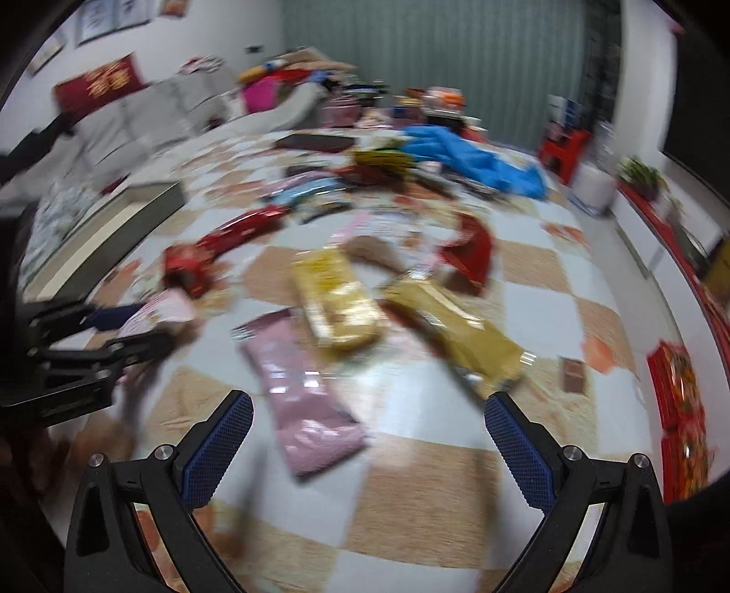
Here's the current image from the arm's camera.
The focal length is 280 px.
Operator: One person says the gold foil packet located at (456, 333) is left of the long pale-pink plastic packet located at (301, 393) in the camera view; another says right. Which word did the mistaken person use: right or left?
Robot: Left.
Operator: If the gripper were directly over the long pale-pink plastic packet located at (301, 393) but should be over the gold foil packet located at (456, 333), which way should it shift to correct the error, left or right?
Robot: Right.
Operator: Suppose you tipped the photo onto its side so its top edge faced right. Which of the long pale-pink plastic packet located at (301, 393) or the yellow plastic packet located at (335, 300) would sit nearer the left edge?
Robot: The long pale-pink plastic packet.
